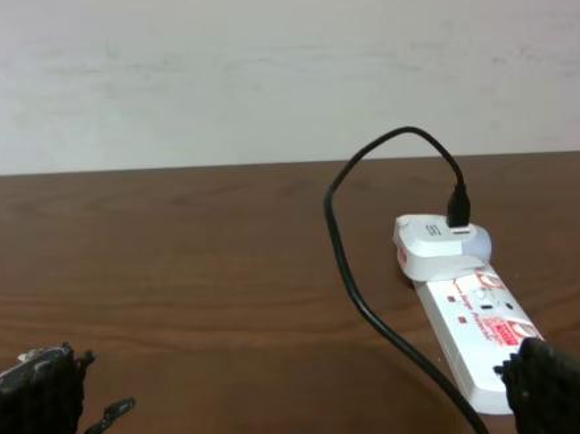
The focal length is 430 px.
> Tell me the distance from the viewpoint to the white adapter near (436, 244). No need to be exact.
334 millimeters
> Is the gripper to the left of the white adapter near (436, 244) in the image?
yes
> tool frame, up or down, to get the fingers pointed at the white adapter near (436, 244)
down
